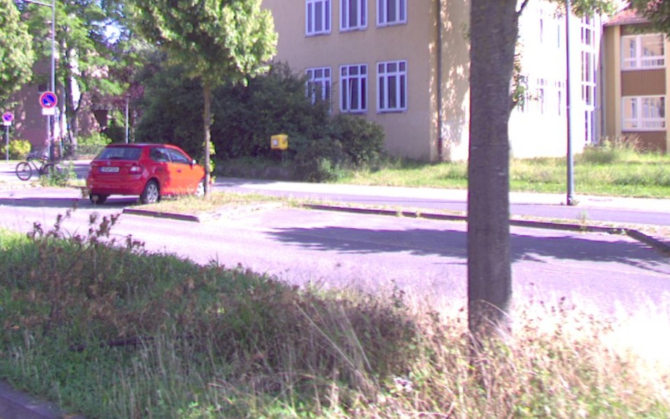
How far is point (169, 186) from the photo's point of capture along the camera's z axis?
17.8 metres

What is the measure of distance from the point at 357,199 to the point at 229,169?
9.75 meters

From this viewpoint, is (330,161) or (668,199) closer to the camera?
(668,199)

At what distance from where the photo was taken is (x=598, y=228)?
13405 mm

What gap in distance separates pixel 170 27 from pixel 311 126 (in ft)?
38.8

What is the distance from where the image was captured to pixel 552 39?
38231 millimetres

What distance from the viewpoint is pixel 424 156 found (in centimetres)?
2911

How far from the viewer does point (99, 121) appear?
192 feet

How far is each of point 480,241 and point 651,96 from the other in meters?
36.6

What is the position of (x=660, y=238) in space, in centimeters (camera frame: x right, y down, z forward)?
(481, 38, 1115)

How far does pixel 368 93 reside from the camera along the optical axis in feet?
101

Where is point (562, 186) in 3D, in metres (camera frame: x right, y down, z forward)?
(6.02, -0.62, 19.76)

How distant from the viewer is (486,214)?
15174 millimetres

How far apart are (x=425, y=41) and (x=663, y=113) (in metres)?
25.4

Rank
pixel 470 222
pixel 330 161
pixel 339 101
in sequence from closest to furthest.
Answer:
pixel 470 222, pixel 330 161, pixel 339 101

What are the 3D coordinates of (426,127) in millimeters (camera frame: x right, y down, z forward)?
(3613, -3189, 29174)

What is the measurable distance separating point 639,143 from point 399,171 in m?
24.2

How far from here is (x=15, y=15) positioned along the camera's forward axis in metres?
23.7

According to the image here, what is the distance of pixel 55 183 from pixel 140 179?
9.53 meters

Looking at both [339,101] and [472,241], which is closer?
[472,241]

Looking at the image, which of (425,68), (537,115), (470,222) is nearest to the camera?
(470,222)

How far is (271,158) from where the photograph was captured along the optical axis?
26517mm

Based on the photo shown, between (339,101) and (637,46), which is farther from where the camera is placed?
(637,46)
